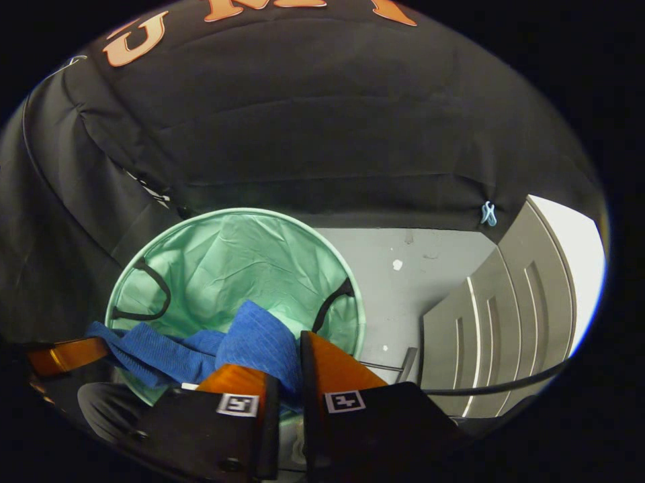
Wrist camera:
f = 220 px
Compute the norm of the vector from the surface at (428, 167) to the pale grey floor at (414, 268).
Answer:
54.9 cm.
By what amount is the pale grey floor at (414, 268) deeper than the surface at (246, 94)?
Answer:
52.1 cm.
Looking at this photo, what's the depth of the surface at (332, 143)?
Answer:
69.9 cm.
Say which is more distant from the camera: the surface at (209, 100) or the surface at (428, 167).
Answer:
The surface at (428, 167).
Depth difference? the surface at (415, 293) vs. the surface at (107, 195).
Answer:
40.6 cm.
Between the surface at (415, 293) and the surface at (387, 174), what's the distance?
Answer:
62.1 cm.
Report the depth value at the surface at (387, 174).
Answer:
82.4 cm.
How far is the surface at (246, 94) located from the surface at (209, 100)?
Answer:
12.6 cm.
